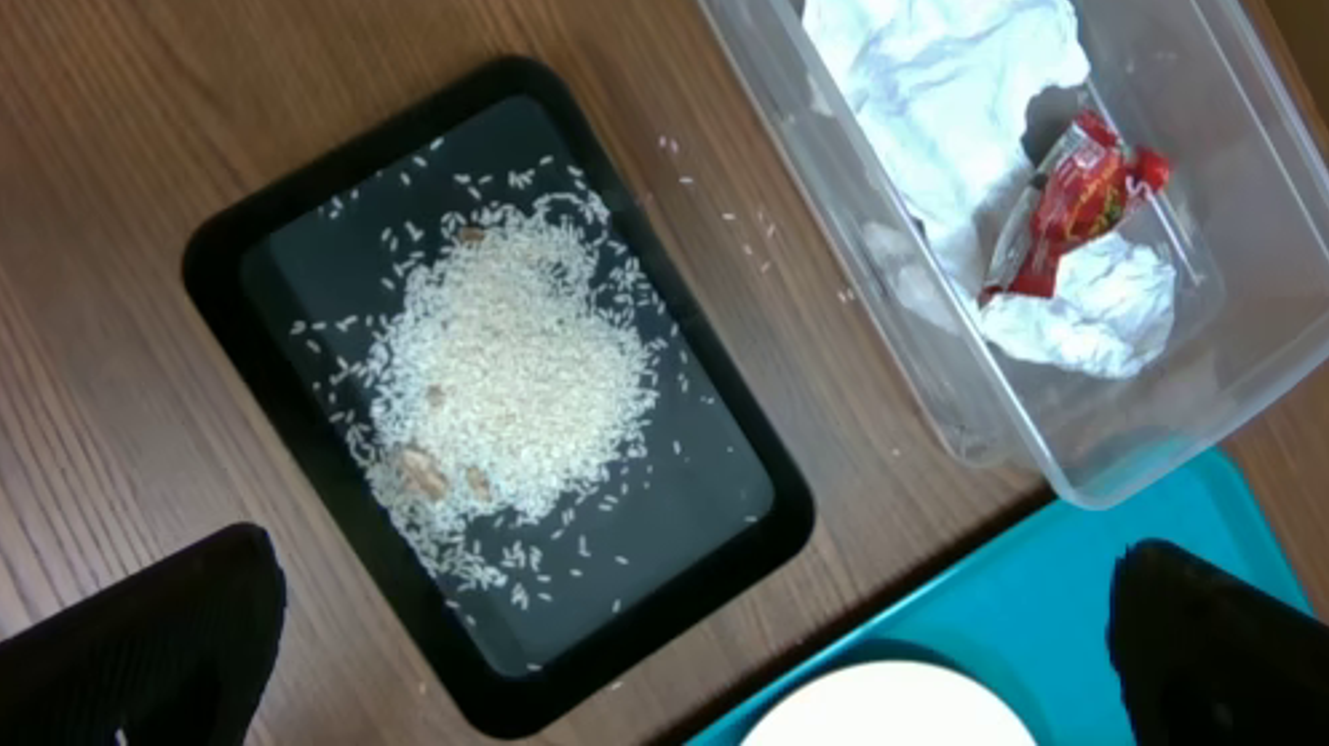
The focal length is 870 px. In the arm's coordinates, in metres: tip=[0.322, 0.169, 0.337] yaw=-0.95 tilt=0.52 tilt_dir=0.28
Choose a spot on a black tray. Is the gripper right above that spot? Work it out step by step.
Black tray: pixel (707, 522)
Spot straight below the gripper: (567, 360)
Gap right in the image ≈ 0.072 m
Gap up in the image ≈ -0.082 m
Image right, in the arm's axes = (cos(yaw), sin(yaw)) = (cos(-0.95), sin(-0.95)) = (0.582, -0.813)
Image up, in the arm's axes = (-sin(yaw), cos(yaw)) = (0.813, 0.582)
Move = gap right × image right + gap up × image up = 0.072 × (0.582, -0.813) + (-0.082) × (0.813, 0.582) = (-0.025, -0.106) m
Target = tip + move = (0.322, 0.169) + (-0.025, -0.106) = (0.297, 0.063) m
Length of the move = √((-0.025)² + (-0.106)²) = 0.109 m
Lined up (within 0.02 m)? 0.109 ≥ 0.02, so no
